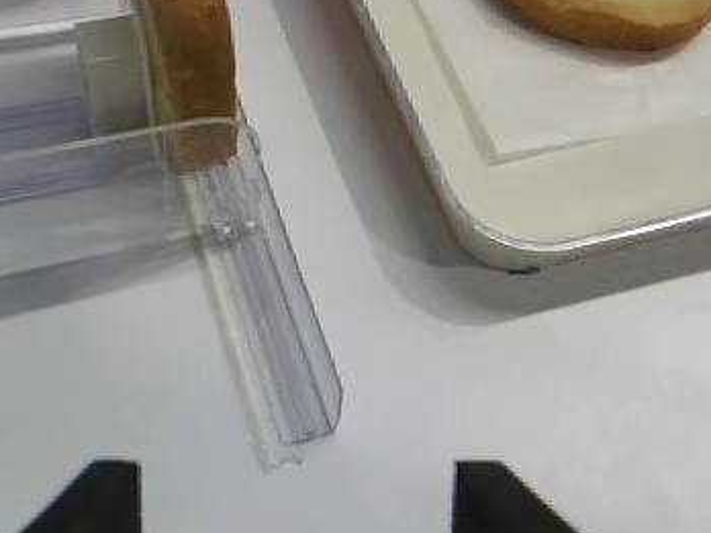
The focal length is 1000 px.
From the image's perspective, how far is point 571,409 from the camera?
1.028 ft

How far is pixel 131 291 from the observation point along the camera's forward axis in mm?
314

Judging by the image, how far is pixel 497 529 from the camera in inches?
3.83

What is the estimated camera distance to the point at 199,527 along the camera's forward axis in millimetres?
278

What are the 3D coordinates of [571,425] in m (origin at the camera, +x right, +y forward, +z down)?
(0.066, 0.311, 0.049)

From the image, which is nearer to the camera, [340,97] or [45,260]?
[45,260]

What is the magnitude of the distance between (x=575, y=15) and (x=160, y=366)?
203 mm

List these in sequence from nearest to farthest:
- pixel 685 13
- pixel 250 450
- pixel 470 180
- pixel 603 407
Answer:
pixel 250 450
pixel 603 407
pixel 470 180
pixel 685 13

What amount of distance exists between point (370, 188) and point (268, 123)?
4.4cm

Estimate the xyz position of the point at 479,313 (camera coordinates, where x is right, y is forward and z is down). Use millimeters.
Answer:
(40, 327, 15)

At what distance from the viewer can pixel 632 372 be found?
32.3 centimetres

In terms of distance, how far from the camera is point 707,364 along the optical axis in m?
0.328

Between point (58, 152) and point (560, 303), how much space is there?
176 mm

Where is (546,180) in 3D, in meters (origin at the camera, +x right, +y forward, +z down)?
(0.066, 0.355, -0.030)

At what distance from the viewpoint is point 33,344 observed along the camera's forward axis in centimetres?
30.0

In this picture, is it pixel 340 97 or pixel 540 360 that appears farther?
pixel 340 97

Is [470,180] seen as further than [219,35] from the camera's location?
Yes

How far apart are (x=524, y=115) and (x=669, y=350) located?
0.325ft

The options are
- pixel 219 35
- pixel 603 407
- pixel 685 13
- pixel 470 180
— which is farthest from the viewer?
pixel 685 13

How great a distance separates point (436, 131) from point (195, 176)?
0.088 metres

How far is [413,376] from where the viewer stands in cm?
31.2

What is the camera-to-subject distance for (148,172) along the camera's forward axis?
338mm

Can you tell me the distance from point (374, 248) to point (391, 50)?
70mm
